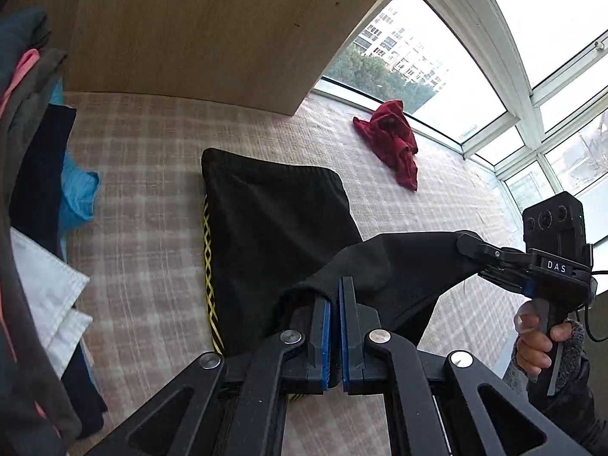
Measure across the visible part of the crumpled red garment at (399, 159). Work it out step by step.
True size ≈ 21.6 cm
Opposite edges: (375, 110), (416, 191)
Size in the image = √((416 − 375)² + (191 − 110)²) = 91 px
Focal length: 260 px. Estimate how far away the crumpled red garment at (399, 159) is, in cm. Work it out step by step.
Distance from the camera = focal length × true size ÷ size in the image = 260 × 21.6 ÷ 91 = 61.7 cm
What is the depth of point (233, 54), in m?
0.293
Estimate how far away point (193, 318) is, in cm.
21.7
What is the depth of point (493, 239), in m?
0.897
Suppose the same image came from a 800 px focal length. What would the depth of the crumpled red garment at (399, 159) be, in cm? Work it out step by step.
Distance from the camera = focal length × true size ÷ size in the image = 800 × 21.6 ÷ 91 = 189.9 cm
